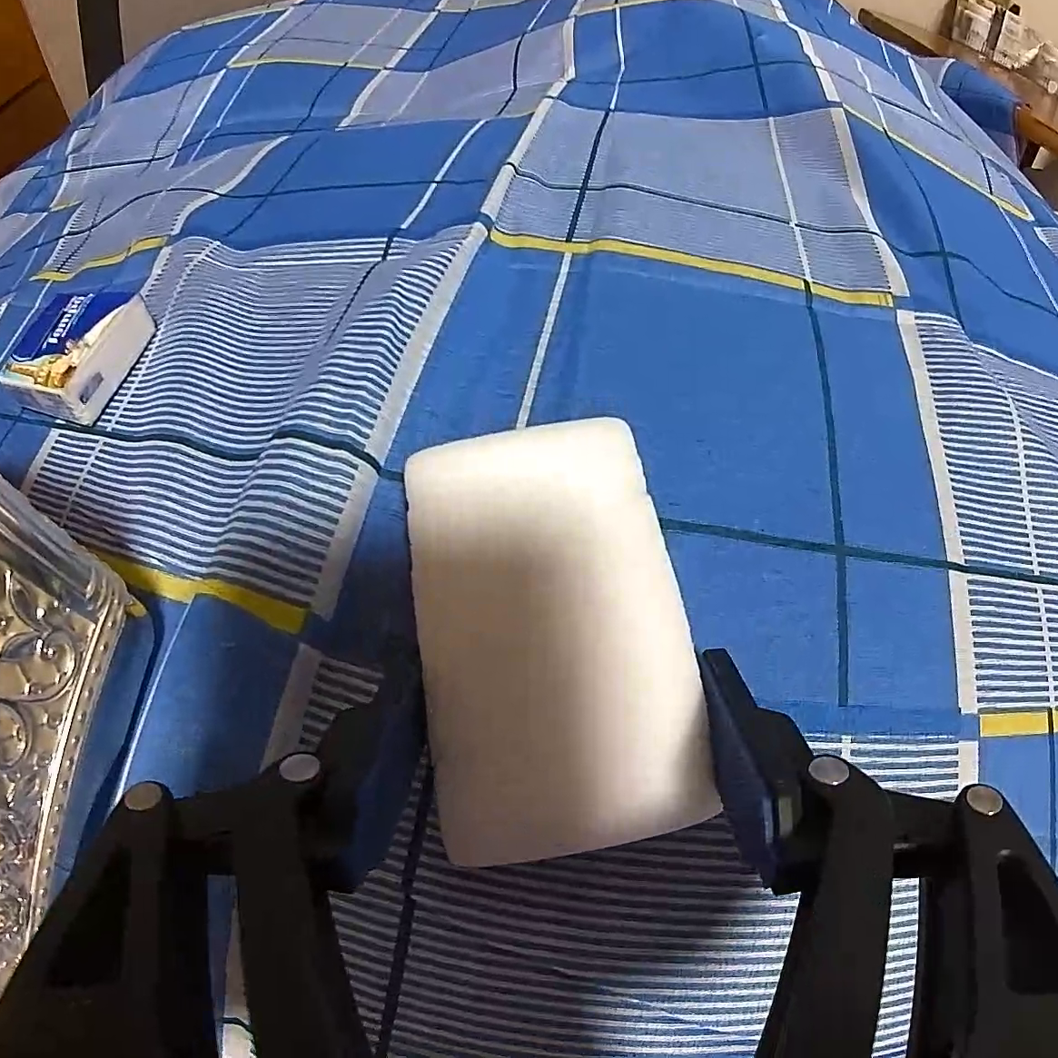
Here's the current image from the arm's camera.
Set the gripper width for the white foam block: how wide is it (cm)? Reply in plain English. Something like 5.4 centimeters.
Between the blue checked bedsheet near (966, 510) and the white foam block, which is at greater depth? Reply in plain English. the blue checked bedsheet
